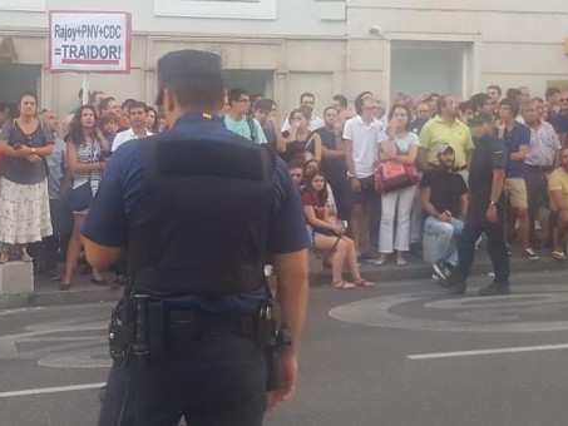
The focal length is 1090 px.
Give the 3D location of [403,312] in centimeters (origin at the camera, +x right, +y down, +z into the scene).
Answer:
(112, 94, 1035)

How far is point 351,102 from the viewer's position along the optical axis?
19.3 meters

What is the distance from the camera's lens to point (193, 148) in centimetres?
346

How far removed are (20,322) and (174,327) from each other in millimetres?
7068

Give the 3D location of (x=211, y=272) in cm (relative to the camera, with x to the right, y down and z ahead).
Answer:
(-23, 19, 348)

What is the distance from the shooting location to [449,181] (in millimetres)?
12854

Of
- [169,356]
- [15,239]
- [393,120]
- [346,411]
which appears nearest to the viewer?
[169,356]

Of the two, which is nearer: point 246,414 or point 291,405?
point 246,414

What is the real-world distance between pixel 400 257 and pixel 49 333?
4998 millimetres

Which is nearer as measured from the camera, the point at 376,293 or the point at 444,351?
the point at 444,351

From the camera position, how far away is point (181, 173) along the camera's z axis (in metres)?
3.45

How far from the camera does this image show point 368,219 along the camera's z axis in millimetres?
13429

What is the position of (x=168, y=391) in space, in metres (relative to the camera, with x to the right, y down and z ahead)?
(-0.37, 0.57, 3.47)

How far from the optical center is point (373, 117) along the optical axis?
13.4 meters

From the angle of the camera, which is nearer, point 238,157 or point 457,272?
point 238,157

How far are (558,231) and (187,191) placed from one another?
10740mm

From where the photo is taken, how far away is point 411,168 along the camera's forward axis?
1296cm

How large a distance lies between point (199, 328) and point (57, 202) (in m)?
8.70

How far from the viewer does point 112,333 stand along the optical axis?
359cm

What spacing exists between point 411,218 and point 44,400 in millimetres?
7149

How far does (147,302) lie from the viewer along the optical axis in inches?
136

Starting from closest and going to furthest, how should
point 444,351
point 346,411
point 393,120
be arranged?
1. point 346,411
2. point 444,351
3. point 393,120

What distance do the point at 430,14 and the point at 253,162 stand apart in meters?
17.1
